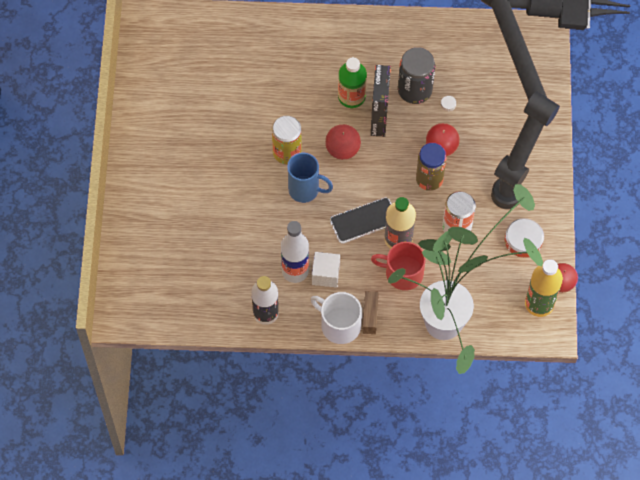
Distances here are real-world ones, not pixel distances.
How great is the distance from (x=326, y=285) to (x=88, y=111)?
133.6cm

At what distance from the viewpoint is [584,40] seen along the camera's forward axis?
5.316m

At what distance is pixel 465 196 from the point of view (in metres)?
4.114

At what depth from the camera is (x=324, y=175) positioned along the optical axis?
168.12 inches

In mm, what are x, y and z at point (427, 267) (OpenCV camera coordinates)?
(240, 61, 4176)

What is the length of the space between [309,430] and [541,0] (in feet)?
4.345

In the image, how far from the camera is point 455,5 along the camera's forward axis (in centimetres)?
536.2

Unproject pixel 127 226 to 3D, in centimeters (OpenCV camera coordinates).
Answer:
(-43.5, -3.0, 421.6)

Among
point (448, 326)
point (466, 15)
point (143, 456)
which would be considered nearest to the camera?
point (448, 326)

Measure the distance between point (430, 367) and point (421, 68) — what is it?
0.989m

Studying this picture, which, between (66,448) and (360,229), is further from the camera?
(66,448)

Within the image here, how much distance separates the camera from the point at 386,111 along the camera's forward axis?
13.774 ft

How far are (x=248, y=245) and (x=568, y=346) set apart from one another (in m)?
0.746

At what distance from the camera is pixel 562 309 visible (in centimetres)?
413.5

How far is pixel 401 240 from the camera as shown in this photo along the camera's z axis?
413.8cm

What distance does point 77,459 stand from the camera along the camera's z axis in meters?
4.798

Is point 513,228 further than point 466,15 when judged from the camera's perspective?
No
